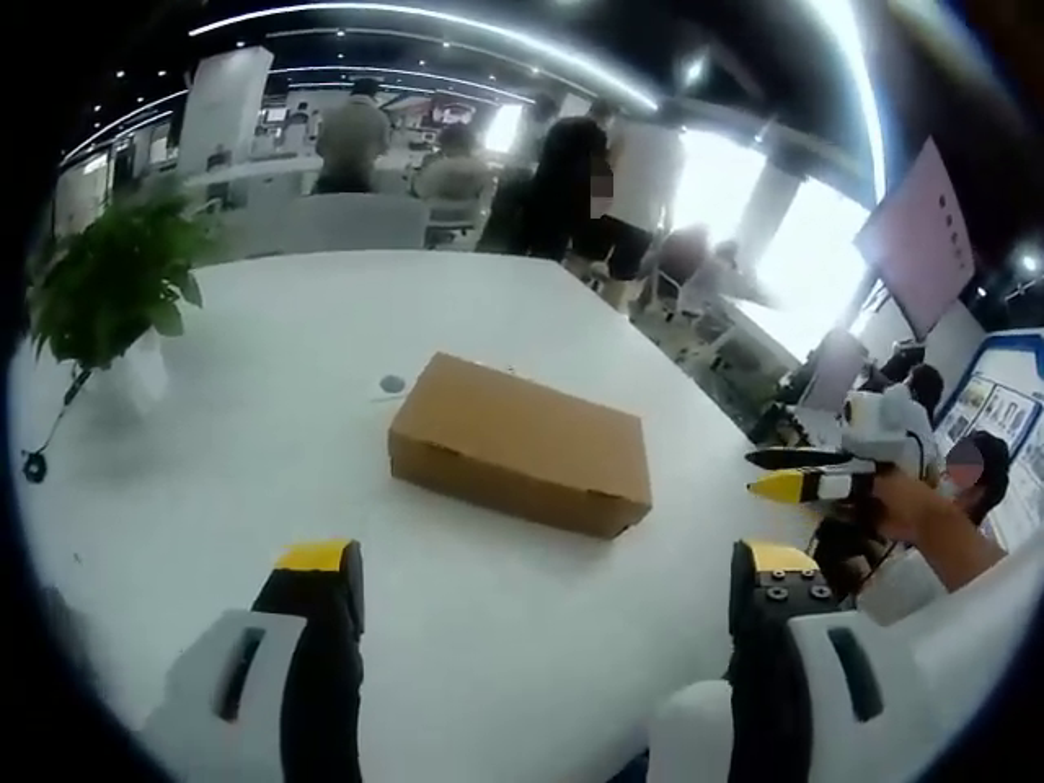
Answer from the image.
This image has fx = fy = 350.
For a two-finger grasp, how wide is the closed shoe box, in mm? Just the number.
169
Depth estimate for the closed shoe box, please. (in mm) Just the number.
376
